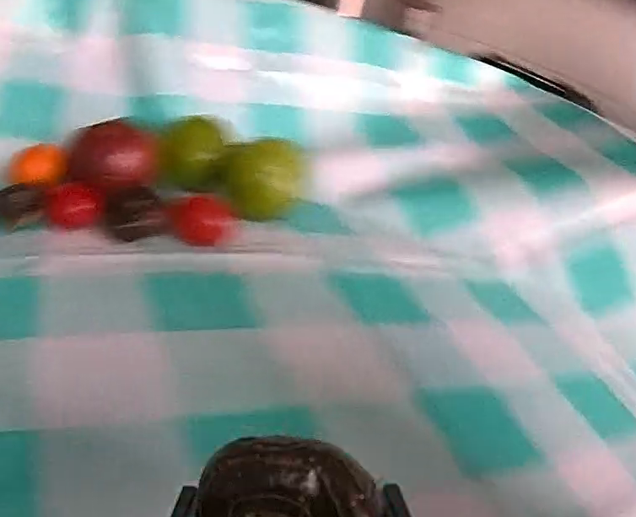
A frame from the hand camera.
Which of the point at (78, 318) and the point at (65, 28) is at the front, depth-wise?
the point at (78, 318)
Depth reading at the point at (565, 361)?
0.325 meters
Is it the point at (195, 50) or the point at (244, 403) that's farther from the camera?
the point at (195, 50)
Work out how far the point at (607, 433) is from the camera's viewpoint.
0.264 meters
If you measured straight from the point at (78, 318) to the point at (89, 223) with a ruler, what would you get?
0.092 meters
